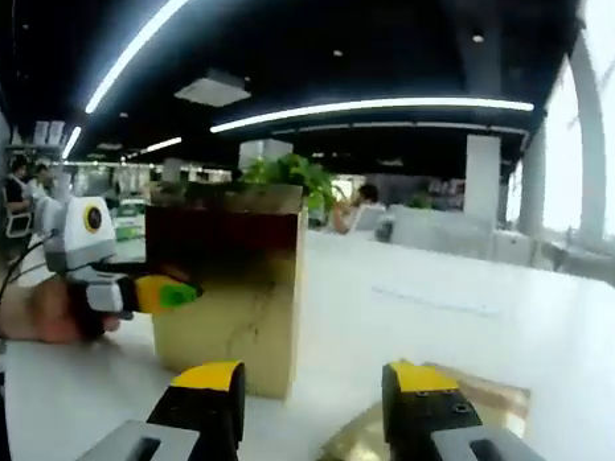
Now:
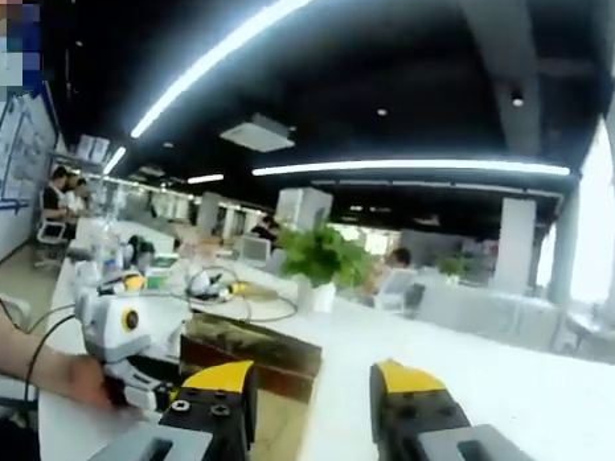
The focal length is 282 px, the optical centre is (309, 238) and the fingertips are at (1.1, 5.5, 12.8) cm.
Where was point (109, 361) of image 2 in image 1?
[71, 267]
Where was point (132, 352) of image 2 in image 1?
[96, 258]
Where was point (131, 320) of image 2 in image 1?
[93, 218]
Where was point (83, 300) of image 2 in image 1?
[42, 210]
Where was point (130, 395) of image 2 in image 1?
[94, 297]
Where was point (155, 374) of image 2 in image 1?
[120, 270]
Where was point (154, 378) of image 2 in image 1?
[118, 273]
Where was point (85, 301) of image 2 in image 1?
[44, 210]
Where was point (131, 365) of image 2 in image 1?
[95, 270]
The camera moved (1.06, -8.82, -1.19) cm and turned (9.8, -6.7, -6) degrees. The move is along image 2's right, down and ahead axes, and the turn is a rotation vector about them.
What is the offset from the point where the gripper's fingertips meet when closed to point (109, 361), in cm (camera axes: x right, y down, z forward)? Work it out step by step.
Same point in image 1: (71, 267)
Lens distortion: too large to triangulate
Depth ≈ 21.2 cm
Right of the camera ≈ -20.5 cm
Down from the camera ≈ 12.5 cm
From the fingertips = (right, down, depth) - fingertips = (-20.5, 12.5, 21.2) - (1.1, 5.5, 12.8) = (-21.6, 7.0, 8.4) cm
Between the fingers? no
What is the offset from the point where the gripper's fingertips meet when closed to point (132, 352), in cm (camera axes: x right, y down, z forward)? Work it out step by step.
Same point in image 1: (96, 258)
Lens distortion: too large to triangulate
Depth ≈ 24.6 cm
Right of the camera ≈ -19.5 cm
Down from the camera ≈ 12.5 cm
From the fingertips = (right, down, depth) - fingertips = (-19.5, 12.5, 24.6) - (1.1, 5.5, 12.8) = (-20.6, 7.0, 11.8) cm
Between the fingers? no
